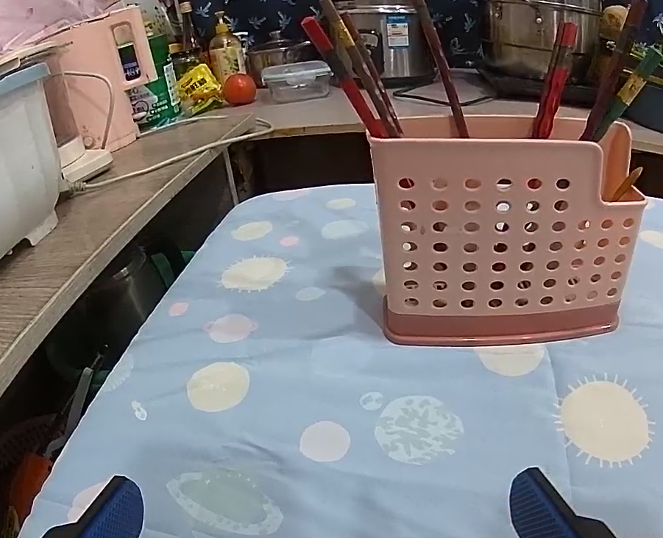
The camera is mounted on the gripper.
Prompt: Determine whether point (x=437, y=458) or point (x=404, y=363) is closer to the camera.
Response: point (x=437, y=458)

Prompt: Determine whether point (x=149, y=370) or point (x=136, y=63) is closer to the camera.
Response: point (x=149, y=370)

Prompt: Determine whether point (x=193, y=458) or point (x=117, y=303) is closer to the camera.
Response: point (x=193, y=458)

